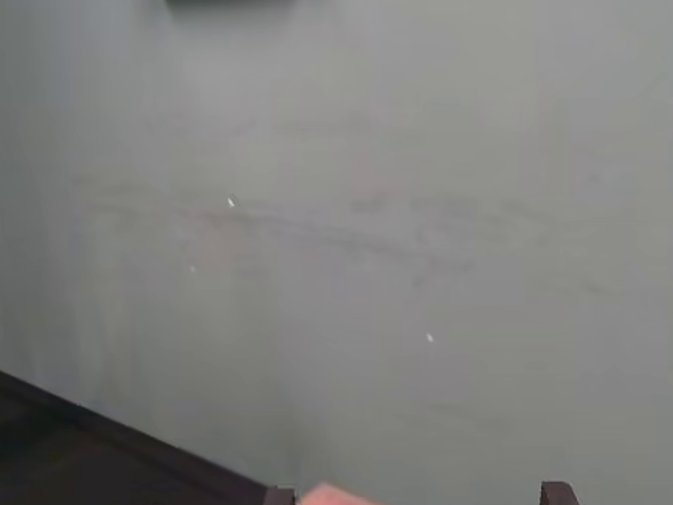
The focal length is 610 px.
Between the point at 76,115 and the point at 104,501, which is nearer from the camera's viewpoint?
the point at 104,501

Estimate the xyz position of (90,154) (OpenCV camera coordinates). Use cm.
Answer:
(-40.3, -16.1, 104.8)

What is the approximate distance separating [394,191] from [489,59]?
0.18 metres

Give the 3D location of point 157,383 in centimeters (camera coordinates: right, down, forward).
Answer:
(-31.0, 22.9, 107.5)

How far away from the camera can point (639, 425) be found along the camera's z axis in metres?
0.60

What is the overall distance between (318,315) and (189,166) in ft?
0.97

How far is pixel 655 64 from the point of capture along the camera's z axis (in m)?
0.54

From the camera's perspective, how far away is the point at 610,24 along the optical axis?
561mm

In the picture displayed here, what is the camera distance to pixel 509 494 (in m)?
0.71

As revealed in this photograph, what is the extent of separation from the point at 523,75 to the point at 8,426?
0.64 metres

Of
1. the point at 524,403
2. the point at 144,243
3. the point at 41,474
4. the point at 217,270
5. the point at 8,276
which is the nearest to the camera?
the point at 41,474

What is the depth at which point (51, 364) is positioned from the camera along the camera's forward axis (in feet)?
4.15

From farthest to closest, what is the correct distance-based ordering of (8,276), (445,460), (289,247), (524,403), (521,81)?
(8,276)
(289,247)
(445,460)
(524,403)
(521,81)

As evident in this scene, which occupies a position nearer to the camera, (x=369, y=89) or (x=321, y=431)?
(x=369, y=89)

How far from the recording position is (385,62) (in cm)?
70.4

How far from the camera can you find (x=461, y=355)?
716 millimetres

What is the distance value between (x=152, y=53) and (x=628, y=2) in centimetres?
64.9

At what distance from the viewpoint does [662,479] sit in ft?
1.97

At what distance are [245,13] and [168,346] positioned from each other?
54.1 centimetres

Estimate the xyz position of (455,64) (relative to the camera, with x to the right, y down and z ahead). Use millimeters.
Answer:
(127, -201, 657)

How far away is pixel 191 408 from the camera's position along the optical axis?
40.75 inches

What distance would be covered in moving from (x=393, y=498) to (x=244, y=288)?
0.37 metres

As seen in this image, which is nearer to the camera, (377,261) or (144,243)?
(377,261)
